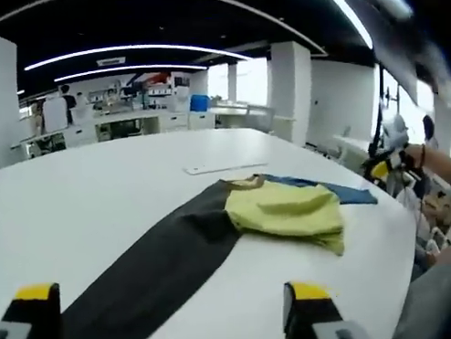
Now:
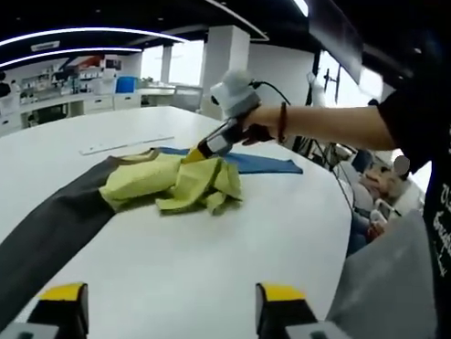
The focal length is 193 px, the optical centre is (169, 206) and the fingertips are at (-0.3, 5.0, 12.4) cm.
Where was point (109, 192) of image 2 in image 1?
[235, 215]
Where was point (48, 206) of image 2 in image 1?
[173, 223]
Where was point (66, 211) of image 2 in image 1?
[193, 230]
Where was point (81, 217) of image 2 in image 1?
[210, 238]
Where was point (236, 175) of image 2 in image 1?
[339, 208]
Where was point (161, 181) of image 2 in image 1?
[281, 209]
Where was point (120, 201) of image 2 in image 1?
[247, 226]
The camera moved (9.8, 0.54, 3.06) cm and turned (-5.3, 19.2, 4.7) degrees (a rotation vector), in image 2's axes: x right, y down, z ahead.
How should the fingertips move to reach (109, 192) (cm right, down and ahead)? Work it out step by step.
In image 1: (235, 215)
Lens distortion: too large to triangulate
Depth ≈ 27.8 cm
Right of the camera ≈ -9.0 cm
Down from the camera ≈ -2.0 cm
Offset = (right, down, depth) − fingertips = (-9.0, -2.0, 27.8) − (-0.3, 5.0, 12.4) = (-8.7, -7.0, 15.4) cm
Would the fingertips close on that exact spot? no
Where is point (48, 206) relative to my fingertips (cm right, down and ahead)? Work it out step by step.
In image 1: (173, 223)
Lens distortion: too large to triangulate
Depth ≈ 27.4 cm
Right of the camera ≈ -19.9 cm
Down from the camera ≈ 0.0 cm
Offset = (right, down, depth) − fingertips = (-19.9, 0.0, 27.4) − (-0.3, 5.0, 12.4) = (-19.6, -5.0, 15.0) cm
Would the fingertips close on that exact spot? no
